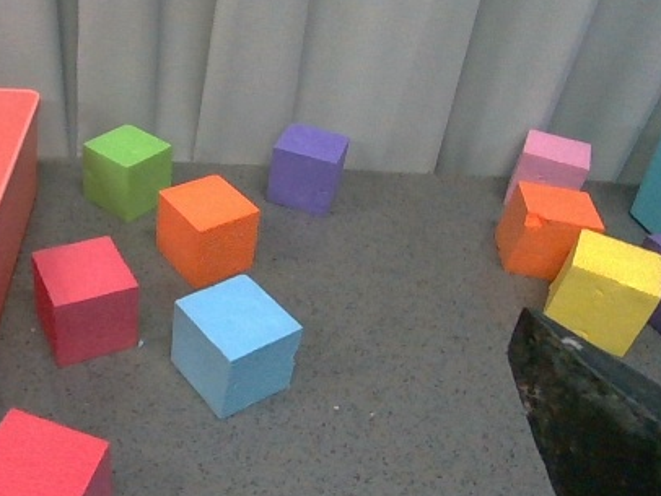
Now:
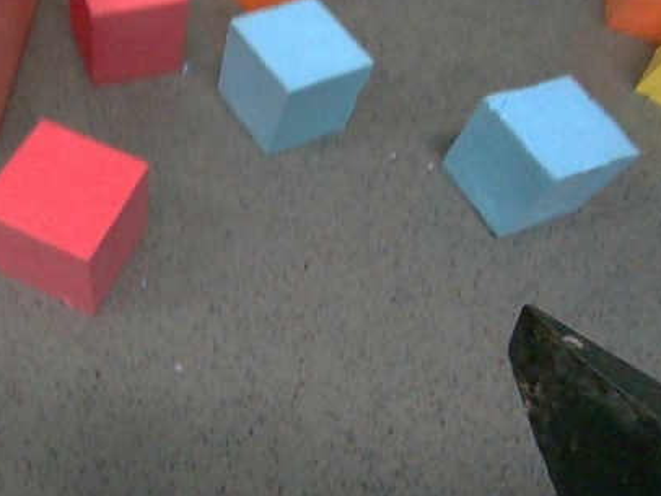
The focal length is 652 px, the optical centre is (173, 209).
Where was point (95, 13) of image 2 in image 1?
[57, 304]
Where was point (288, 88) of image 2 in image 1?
[230, 358]
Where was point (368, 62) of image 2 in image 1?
[298, 327]
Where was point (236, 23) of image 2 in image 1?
[180, 303]
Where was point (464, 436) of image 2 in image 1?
out of view
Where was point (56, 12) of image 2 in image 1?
[23, 301]
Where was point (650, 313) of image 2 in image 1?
out of view
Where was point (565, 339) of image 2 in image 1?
on the gripper
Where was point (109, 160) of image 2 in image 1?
[73, 442]
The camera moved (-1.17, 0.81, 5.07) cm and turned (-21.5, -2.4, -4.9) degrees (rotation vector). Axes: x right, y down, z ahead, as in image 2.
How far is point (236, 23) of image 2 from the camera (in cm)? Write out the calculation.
Same point in image 1: (180, 303)
Lens distortion: small
Without the rotation = (180, 303) rotated by (21.5, 2.4, 4.9) degrees = (210, 57)
Shift in y = 57 - 23 = 34 px
Pixels from centre = 57 - 209 = -152 px
Depth = (focal length · move down - pixels from centre · move ahead) / shift = (652 · 0.81 - (-152) · 5.07) / 34 = (528.12 - (-770.64)) / 34 = 1298.76 / 34 = 38.2 cm
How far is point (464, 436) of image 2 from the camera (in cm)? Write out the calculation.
Same point in image 1: out of view, so can't triangulate
Estimated depth ≈ 30.9 cm
